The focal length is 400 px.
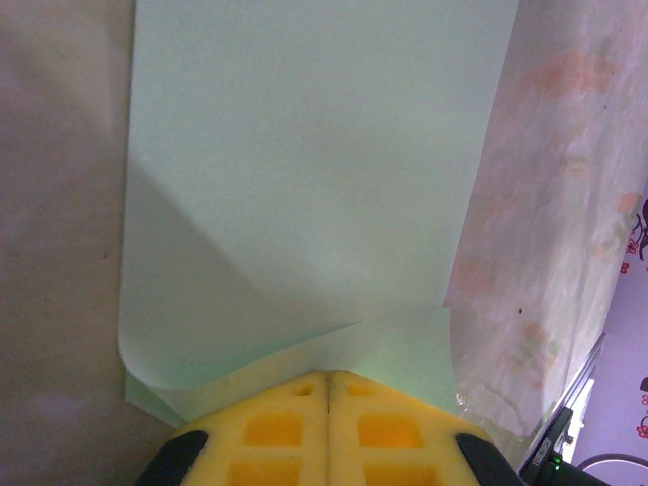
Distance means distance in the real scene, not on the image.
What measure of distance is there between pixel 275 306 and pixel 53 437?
0.039m

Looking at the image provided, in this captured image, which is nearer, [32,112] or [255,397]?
[32,112]

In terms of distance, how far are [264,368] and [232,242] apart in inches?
1.09

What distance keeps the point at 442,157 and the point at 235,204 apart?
0.068 meters

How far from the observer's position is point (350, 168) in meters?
0.083

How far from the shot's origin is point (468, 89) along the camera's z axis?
0.365 feet

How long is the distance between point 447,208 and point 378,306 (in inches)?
1.51

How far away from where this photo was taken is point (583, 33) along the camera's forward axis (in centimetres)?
17.5

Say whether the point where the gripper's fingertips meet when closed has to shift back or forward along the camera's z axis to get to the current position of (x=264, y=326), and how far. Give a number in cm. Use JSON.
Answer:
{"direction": "back", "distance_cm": 1.9}

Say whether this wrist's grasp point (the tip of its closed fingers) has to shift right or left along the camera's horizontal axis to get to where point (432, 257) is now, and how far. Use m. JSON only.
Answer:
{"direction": "right", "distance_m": 0.032}

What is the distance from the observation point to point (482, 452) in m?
0.059

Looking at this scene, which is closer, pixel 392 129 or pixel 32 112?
pixel 32 112

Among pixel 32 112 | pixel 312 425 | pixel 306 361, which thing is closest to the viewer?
pixel 32 112

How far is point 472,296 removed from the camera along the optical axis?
153 millimetres

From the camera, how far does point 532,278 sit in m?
0.211

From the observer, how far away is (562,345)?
0.335m

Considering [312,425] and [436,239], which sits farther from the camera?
[436,239]

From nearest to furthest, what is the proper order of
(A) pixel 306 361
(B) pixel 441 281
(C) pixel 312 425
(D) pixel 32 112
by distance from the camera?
(D) pixel 32 112, (C) pixel 312 425, (A) pixel 306 361, (B) pixel 441 281

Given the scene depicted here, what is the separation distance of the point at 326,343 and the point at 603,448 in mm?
738

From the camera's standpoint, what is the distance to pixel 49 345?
5.0 centimetres

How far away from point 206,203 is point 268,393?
4.0cm

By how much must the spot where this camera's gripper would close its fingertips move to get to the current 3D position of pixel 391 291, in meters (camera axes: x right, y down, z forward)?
(0.017, -0.017, 0.012)

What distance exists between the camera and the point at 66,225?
48 mm

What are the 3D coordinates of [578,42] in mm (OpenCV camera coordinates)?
(112, -88, 173)

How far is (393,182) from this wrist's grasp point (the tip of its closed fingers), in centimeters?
4.7

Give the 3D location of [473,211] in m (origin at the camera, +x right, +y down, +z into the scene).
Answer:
(0.051, -0.011, 0.134)

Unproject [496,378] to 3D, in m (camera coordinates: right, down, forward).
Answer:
(0.090, 0.071, 0.206)
